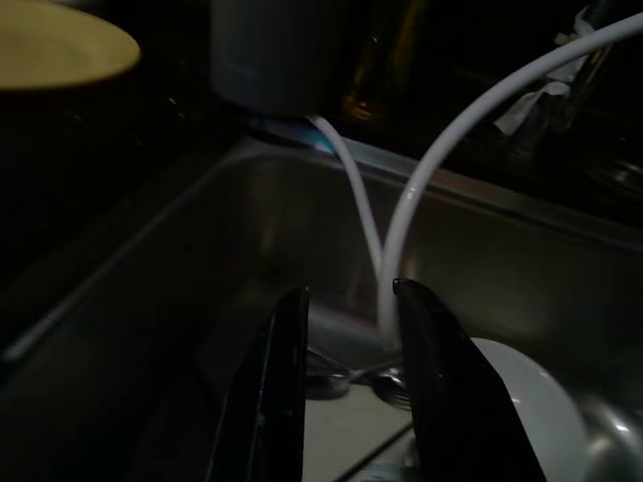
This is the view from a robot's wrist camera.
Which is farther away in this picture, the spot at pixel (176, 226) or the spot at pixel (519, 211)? the spot at pixel (519, 211)
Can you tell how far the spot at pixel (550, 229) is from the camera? 0.330m
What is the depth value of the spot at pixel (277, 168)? 0.347m
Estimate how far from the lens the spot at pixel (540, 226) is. 0.331m
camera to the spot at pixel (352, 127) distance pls 0.350m
